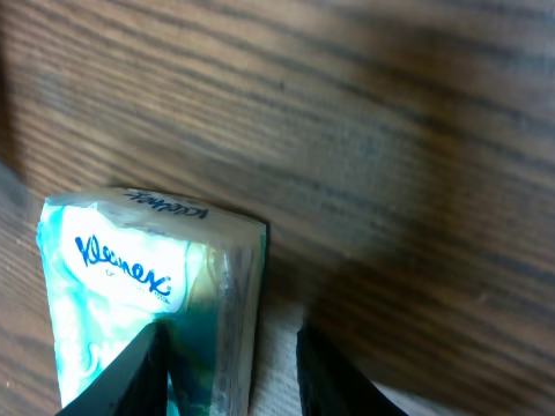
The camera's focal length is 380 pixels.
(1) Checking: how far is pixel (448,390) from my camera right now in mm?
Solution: 90 millimeters
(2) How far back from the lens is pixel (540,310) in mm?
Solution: 79 millimeters
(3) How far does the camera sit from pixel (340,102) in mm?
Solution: 81 millimeters
